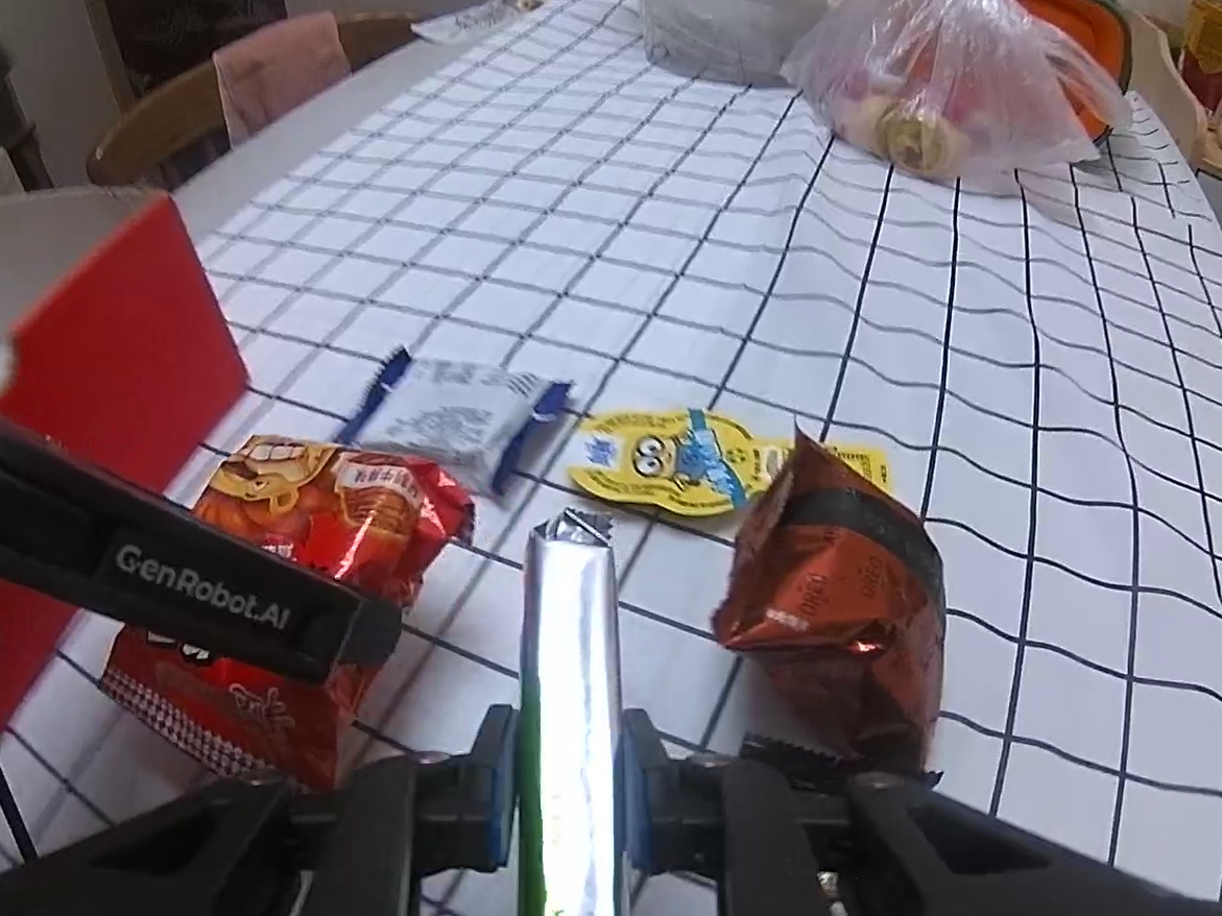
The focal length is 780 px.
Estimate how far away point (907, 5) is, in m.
0.377
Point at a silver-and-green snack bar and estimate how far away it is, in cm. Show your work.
Position in the image: (571, 669)
Endpoints: (521, 725), (621, 725)
Span in the image = 621 − 521 = 100 px
True span ≈ 1.6 cm
Distance = focal length × true span / span in the image = 780 × 1.6 / 100 = 12.5 cm
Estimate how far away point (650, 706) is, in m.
0.232
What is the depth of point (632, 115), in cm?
50.3
